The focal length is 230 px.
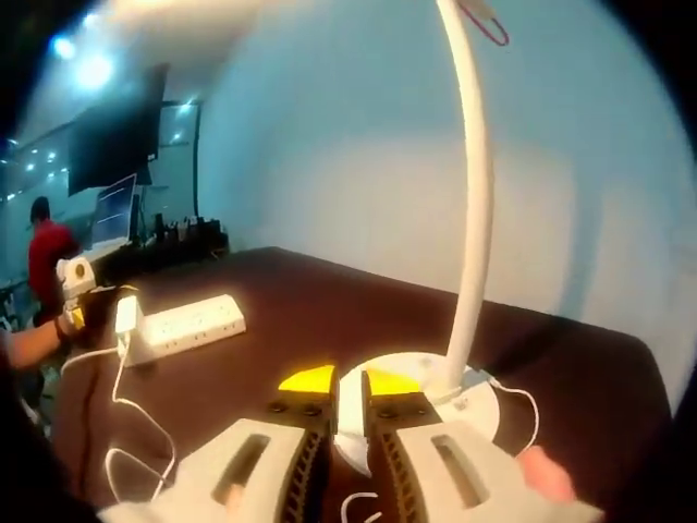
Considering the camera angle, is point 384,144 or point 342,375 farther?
point 384,144

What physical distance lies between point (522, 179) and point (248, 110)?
1.18 m

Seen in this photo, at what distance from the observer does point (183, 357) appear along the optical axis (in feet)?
0.71

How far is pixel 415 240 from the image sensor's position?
472 millimetres

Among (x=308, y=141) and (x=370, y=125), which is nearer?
(x=370, y=125)

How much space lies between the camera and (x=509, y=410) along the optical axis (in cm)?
13.9

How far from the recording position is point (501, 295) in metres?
0.36

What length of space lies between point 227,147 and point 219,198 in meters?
0.39

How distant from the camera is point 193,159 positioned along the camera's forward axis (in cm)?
193.6

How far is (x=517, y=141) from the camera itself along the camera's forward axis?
0.901ft

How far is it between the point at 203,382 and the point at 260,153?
93.3 cm

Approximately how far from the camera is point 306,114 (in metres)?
0.61

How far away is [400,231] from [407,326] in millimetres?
241

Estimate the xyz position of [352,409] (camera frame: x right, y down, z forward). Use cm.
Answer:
(0.1, 11.7, 16.0)

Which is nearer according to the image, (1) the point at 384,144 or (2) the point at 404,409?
(2) the point at 404,409

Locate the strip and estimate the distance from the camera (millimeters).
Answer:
(180, 321), 245 millimeters

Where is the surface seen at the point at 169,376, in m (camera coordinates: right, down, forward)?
(-0.208, 0.129, 0.179)

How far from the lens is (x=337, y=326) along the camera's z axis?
12.60 inches
